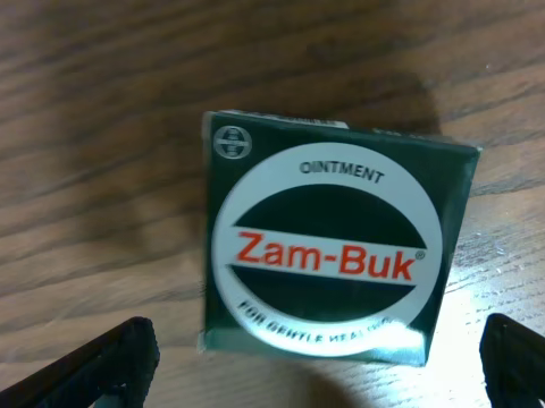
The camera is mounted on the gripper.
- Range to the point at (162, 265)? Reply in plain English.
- In camera coordinates, the point at (162, 265) has a depth of 5.2 inches.
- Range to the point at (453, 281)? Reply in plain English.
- In camera coordinates, the point at (453, 281) has a depth of 4.6 inches.
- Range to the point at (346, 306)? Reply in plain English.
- In camera coordinates, the point at (346, 306) has a depth of 3.5 inches.
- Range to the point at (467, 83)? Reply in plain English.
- In camera coordinates, the point at (467, 83) has a depth of 4.1 inches.
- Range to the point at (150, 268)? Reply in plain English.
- In camera coordinates, the point at (150, 268) has a depth of 5.2 inches.
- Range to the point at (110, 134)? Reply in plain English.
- In camera coordinates, the point at (110, 134) has a depth of 4.7 inches.
